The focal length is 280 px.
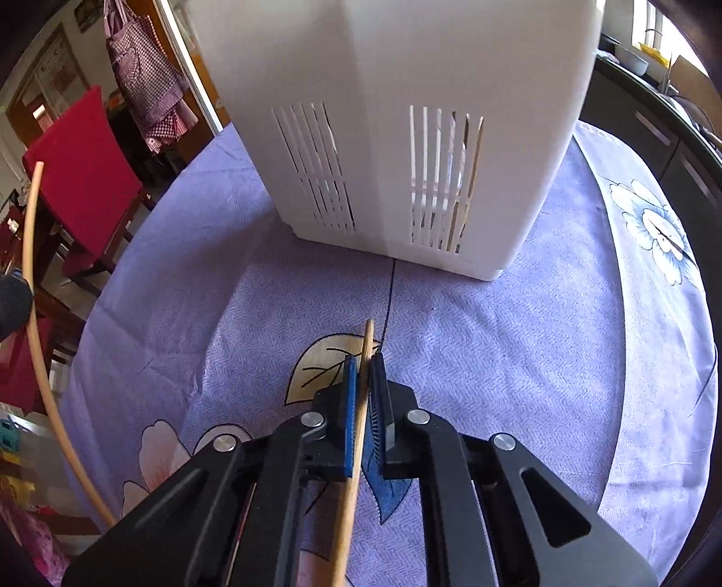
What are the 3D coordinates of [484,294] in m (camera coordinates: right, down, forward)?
(0.074, -0.002, 0.154)

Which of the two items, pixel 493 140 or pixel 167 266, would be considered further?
pixel 167 266

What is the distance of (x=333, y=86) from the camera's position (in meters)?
0.07

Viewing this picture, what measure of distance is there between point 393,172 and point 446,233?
0.04 metres

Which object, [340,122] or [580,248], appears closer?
[340,122]

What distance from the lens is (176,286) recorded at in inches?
7.52

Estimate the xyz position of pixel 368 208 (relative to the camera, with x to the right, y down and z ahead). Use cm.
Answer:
(0.4, -4.4, 13.1)

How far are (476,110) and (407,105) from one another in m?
0.02

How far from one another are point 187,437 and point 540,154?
0.23m

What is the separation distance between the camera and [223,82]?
7.8 cm

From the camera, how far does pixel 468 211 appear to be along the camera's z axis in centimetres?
10.8

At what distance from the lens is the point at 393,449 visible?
7.2 centimetres

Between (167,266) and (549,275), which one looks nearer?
(549,275)

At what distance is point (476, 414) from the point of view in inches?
4.90

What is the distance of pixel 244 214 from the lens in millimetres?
214

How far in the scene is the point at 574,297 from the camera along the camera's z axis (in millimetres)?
143

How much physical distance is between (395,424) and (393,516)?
7.3 centimetres
